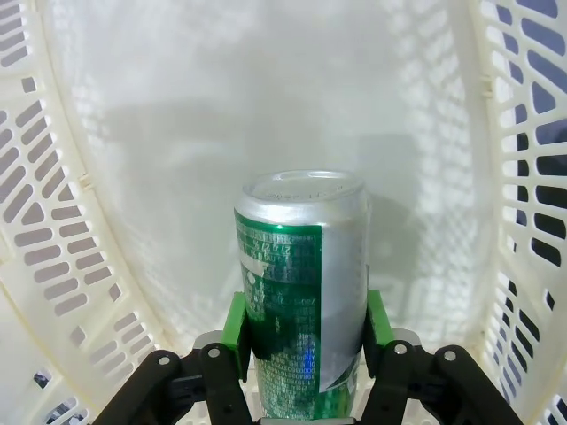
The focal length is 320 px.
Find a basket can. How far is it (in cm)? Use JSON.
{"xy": [300, 282], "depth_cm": 10.2}
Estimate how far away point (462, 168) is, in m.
0.143
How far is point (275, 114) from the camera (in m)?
0.150
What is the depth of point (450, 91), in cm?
12.8
